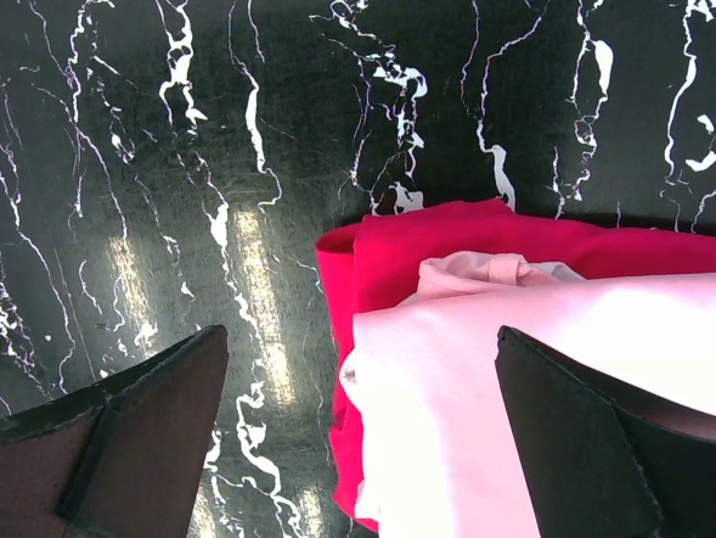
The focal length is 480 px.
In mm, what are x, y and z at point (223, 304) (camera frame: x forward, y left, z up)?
(327, 92, -25)

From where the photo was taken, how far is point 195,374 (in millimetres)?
122

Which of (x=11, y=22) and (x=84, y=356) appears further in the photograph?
(x=84, y=356)

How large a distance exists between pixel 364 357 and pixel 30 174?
10.22 inches

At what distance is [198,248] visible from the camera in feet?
1.042

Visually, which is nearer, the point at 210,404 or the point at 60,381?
the point at 210,404

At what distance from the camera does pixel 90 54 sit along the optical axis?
0.957ft

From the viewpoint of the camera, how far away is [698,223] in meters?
0.267

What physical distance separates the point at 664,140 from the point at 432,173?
0.420 feet

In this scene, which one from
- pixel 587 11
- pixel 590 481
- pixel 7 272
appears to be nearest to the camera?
pixel 590 481

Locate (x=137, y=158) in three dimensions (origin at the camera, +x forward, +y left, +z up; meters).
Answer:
(0.306, 0.141, 0.071)

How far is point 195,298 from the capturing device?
0.329 m

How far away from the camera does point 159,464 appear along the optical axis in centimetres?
10.1

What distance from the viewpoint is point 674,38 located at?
245mm

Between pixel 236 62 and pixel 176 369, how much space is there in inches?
8.85

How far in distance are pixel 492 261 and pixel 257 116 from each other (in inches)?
6.42

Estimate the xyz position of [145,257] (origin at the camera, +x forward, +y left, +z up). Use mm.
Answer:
(325, 145, 8)

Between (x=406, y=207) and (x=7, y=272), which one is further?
(x=7, y=272)

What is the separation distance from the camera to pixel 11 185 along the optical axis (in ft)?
1.066

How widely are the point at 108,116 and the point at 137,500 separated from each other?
0.910ft

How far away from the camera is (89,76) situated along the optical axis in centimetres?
29.6

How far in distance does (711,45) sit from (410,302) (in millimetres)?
205

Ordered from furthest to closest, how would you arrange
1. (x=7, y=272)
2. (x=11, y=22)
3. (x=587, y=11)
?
(x=7, y=272) → (x=11, y=22) → (x=587, y=11)
